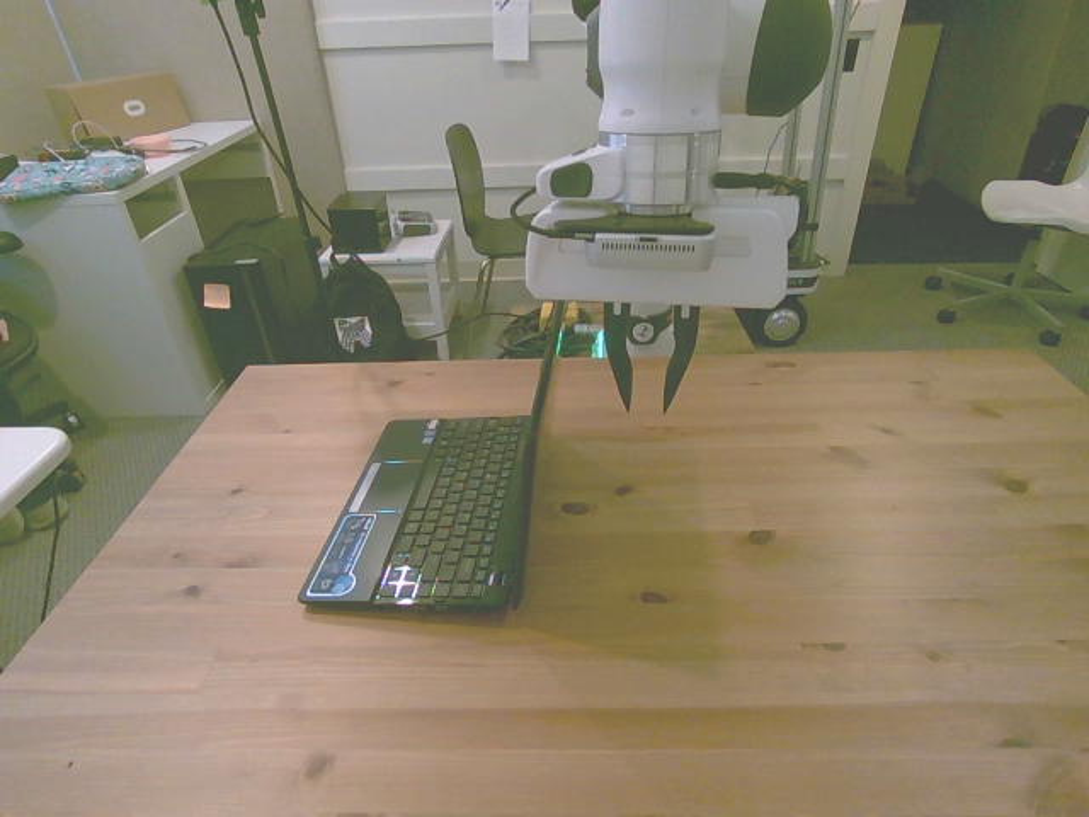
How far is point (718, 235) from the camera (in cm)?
48.8
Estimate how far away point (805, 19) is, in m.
0.469
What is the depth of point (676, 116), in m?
0.436
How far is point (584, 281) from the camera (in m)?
0.523
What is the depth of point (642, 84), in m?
0.431
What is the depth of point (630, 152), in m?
0.451
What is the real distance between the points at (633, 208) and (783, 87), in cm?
14.8
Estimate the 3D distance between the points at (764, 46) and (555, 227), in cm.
19.5
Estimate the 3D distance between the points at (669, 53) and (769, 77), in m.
0.117
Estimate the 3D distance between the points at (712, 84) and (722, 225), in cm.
9.4
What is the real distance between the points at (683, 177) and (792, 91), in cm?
12.8
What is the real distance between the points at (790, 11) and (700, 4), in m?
0.107
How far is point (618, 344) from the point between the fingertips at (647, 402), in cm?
6.3
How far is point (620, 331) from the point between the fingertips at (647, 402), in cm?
7.4
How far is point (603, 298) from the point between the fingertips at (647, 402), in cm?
10.3
